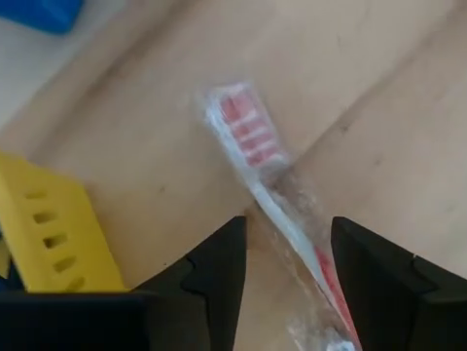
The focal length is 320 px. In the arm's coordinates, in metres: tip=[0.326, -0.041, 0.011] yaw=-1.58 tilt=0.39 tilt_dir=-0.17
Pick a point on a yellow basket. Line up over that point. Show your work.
Yellow basket: at (38, 201)
Where the gripper would land: (286, 229)
Offset right in the image: about -0.075 m
Offset up in the image: about 0.011 m
Image right, in the arm's axes = (cos(yaw), sin(yaw)) = (cos(-1.58), sin(-1.58)) = (-0.009, -1.000)
Image up, in the arm's axes = (-sin(yaw), cos(yaw)) = (1.000, -0.009)
Move = offset right * image right + offset up * image up = -0.075 * (-0.009, -1.000) + 0.011 * (1.000, -0.009) = (0.012, 0.075) m
Target = tip + move = (0.326, -0.041) + (0.012, 0.075) = (0.338, 0.034) m
Length of the move = sqrt(0.012^2 + 0.075^2) = 0.076 m
Lined up before moving (within 0.02 m)? 0.076 >= 0.02, so no
